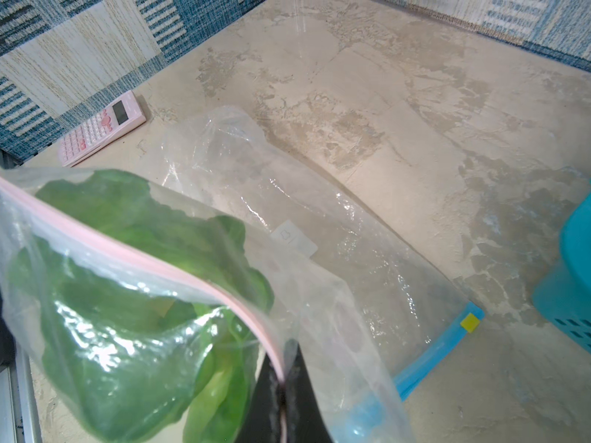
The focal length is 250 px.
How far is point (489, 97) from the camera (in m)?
0.320
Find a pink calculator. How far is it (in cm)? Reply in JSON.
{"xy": [103, 128], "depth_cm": 42.2}
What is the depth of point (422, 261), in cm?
24.7
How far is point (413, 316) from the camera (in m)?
0.228
